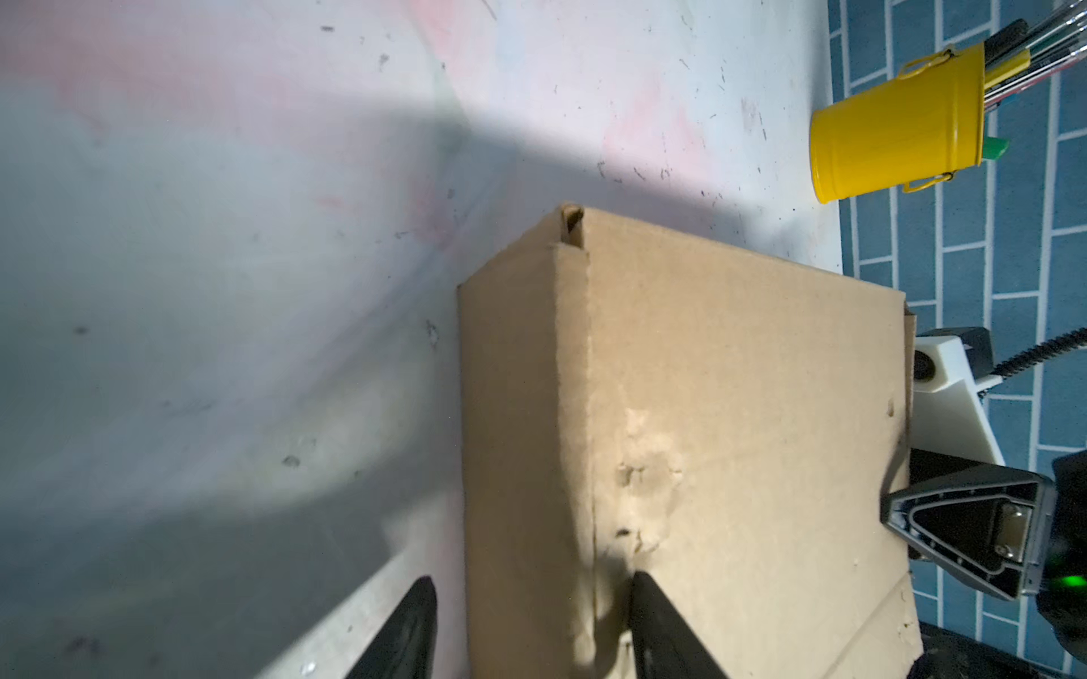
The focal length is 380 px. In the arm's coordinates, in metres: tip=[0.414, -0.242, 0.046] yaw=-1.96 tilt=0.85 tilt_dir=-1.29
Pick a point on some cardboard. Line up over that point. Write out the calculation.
Cardboard: at (685, 380)
Spot straight below the gripper: (525, 591)
Error right in the image ≈ 0.041 m
Error up in the image ≈ 0.048 m
Image right, in the arm's axes = (cos(yaw), sin(yaw)) = (cos(-1.96), sin(-1.96)) = (-0.379, -0.925)
Image up, in the arm's axes = (-sin(yaw), cos(yaw)) = (0.925, -0.379)
Move = error right × image right + error up × image up = 0.041 × (-0.379, -0.925) + 0.048 × (0.925, -0.379) = (0.029, -0.056) m
New position = tip + move = (0.414, -0.242) + (0.029, -0.056) = (0.443, -0.298) m
Distance to move = √(0.029² + (-0.056)²) = 0.063 m
Lined up already (within 0.02 m)? 0.063 ≥ 0.02, so no
